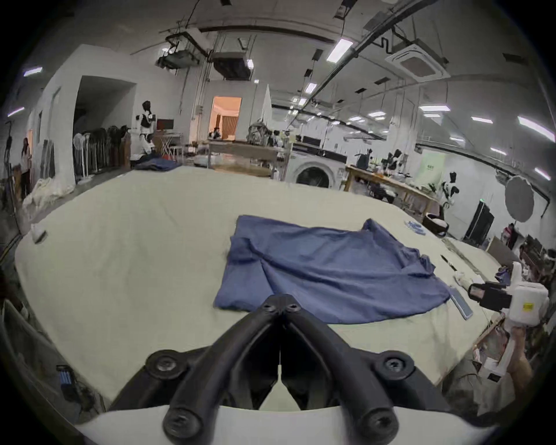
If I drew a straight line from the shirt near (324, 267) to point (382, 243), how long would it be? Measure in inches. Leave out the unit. 11.3
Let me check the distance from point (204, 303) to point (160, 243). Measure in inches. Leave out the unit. 7.6
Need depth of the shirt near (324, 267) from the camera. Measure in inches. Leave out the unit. 14.6
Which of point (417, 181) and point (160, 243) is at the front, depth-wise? point (160, 243)
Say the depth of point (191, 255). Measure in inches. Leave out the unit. 12.6
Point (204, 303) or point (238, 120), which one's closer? point (204, 303)
